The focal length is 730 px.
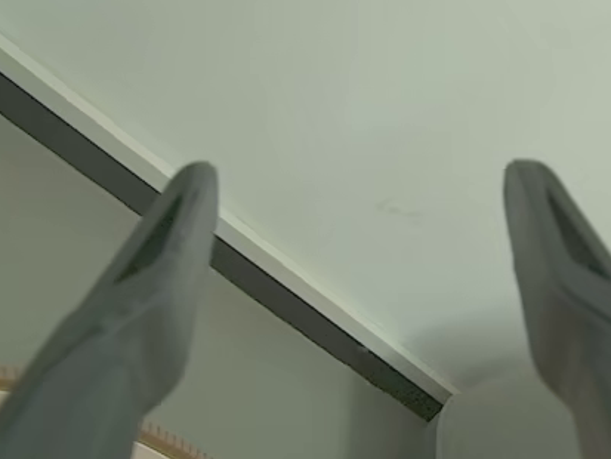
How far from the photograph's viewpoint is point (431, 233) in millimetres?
747

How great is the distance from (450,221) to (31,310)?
15.65 inches

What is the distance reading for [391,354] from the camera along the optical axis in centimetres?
87.5

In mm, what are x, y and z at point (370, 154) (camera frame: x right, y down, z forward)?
(63, -71, 684)

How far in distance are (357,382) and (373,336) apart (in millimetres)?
73

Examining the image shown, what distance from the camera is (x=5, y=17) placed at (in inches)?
23.91

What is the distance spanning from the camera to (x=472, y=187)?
0.702 metres

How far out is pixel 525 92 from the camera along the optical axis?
0.627 m

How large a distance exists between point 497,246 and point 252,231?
258 mm

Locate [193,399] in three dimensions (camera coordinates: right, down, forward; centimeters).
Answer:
(-10.3, 15.7, 69.7)

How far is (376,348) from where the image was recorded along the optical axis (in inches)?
34.10

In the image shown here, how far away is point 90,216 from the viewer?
0.710 metres

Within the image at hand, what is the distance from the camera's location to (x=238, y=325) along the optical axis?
0.796 meters

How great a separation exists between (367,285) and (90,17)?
0.400 metres

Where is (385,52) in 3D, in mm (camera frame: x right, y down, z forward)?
(69, -152, 609)

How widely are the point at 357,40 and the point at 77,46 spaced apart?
0.789ft

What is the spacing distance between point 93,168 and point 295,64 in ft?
0.761

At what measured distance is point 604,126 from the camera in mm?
647
